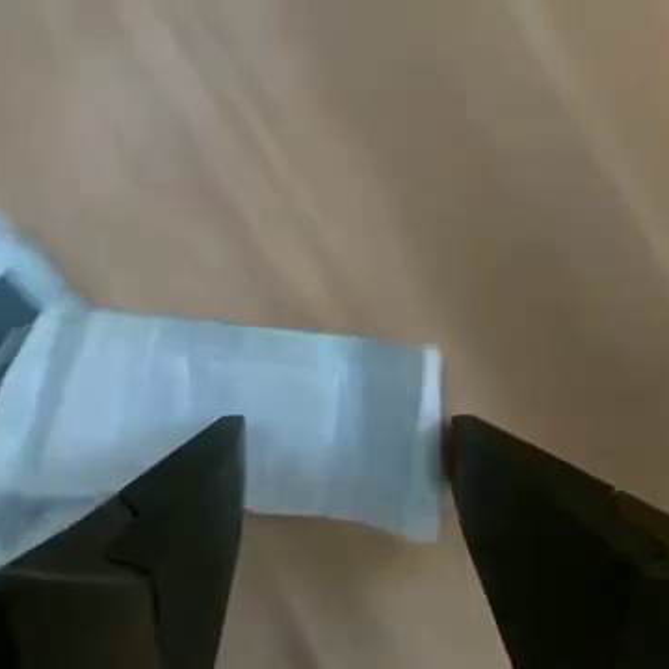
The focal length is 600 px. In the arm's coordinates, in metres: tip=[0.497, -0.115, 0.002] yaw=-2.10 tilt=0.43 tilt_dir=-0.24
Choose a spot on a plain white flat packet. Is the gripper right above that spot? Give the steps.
Plain white flat packet: at (292, 406)
Going straight down, the gripper lands at: (360, 436)
Offset right in the picture ~ -0.012 m
Offset up in the picture ~ 0.005 m
Picture right, in the arm's axes = (cos(yaw), sin(yaw)) = (cos(-2.10), sin(-2.10)) = (-0.505, -0.863)
Picture up, in the arm's axes = (-sin(yaw), cos(yaw)) = (0.863, -0.505)
Move = offset right * picture right + offset up * picture up = -0.012 * (-0.505, -0.863) + 0.005 * (0.863, -0.505) = (0.010, 0.008) m
Target = tip + move = (0.497, -0.115) + (0.010, 0.008) = (0.507, -0.107) m
Distance to move = sqrt(0.010**2 + 0.008**2) = 0.013 m
Lined up (within 0.02 m)? 0.013 < 0.02, so yes
